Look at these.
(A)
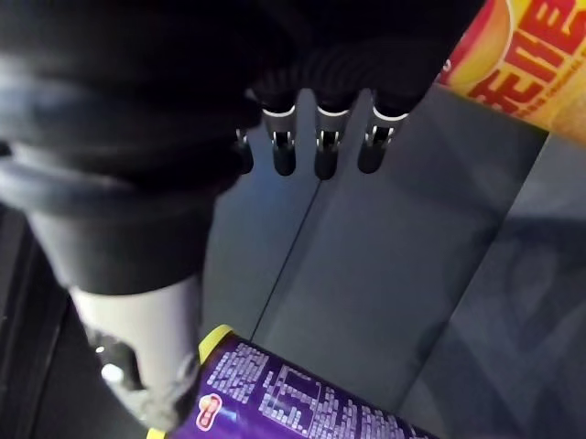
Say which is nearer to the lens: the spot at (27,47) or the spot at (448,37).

the spot at (27,47)

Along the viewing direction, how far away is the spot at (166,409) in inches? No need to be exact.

about 3 in

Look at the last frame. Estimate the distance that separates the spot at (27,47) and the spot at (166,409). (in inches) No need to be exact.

about 3 in

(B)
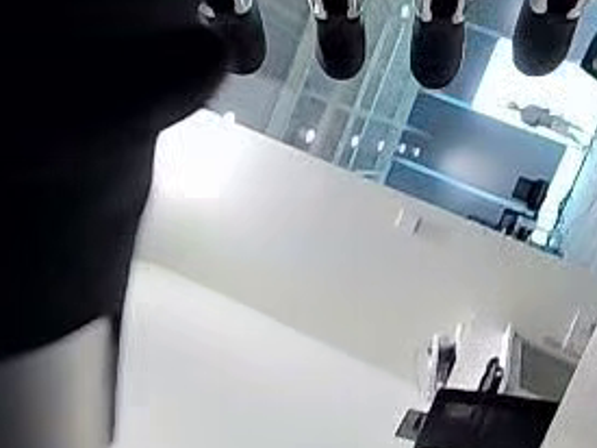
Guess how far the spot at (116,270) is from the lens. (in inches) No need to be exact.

about 3 in

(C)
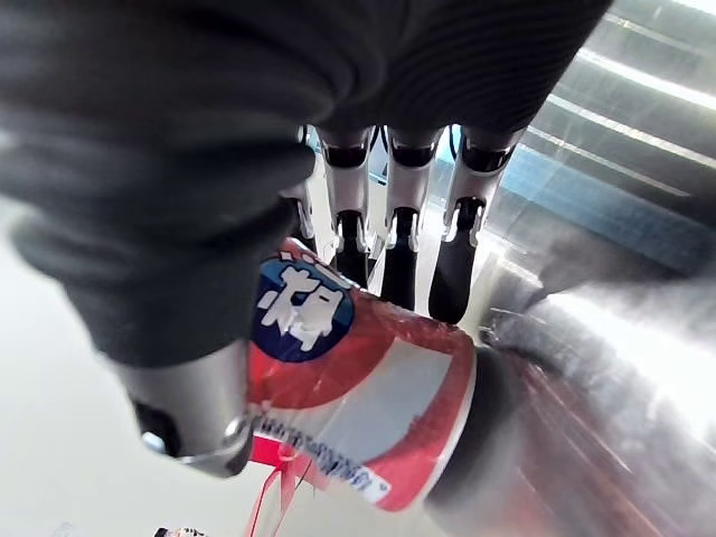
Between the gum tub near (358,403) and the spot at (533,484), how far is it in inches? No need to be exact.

about 3 in

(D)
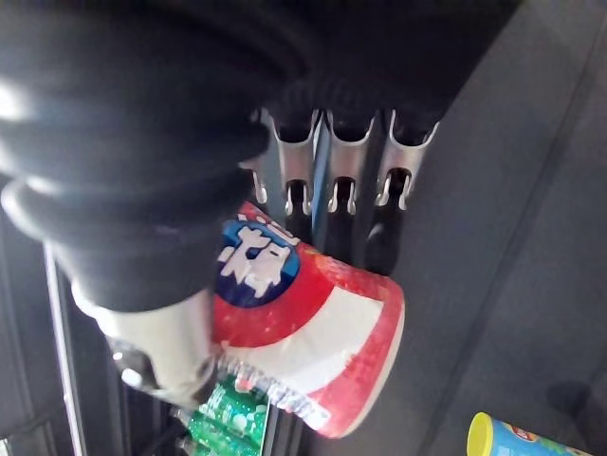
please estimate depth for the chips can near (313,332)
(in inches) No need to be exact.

about 3 in

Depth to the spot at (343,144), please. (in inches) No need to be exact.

about 5 in

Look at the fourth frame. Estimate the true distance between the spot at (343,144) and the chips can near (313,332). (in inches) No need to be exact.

about 3 in

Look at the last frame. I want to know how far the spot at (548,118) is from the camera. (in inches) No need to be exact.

about 17 in

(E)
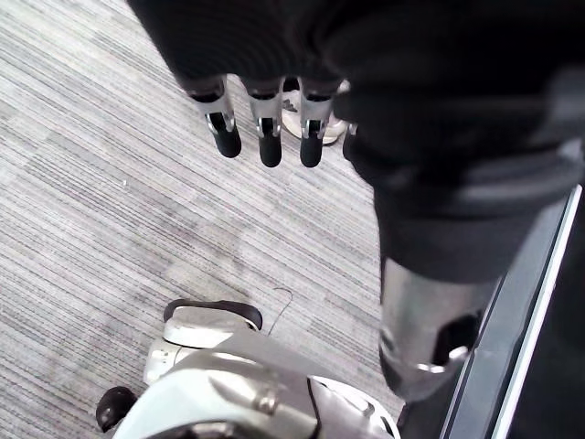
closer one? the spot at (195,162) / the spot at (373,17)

the spot at (373,17)

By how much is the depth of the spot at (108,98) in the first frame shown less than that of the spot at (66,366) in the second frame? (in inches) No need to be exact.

1 in

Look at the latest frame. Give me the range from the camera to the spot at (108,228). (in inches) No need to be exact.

about 21 in

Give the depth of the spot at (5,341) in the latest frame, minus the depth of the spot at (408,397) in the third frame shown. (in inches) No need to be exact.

15 in

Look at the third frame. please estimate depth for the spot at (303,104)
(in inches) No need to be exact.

about 2 in

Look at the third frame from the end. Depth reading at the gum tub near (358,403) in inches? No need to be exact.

about 4 in

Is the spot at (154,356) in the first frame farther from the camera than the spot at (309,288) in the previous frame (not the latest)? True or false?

false

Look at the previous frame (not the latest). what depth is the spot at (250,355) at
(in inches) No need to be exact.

about 3 in

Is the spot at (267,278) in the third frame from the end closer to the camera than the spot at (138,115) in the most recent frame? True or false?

true

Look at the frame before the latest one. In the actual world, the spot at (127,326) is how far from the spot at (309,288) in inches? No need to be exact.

about 2 in

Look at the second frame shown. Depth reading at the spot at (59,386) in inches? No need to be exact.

about 3 in

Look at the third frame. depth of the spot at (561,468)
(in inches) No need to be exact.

about 4 in

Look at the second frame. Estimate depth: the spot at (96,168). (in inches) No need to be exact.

about 2 in

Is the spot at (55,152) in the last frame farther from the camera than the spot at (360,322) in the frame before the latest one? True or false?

true

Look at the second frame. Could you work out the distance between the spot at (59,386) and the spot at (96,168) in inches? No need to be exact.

about 1 in

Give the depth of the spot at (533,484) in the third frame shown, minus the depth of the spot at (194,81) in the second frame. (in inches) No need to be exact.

2 in

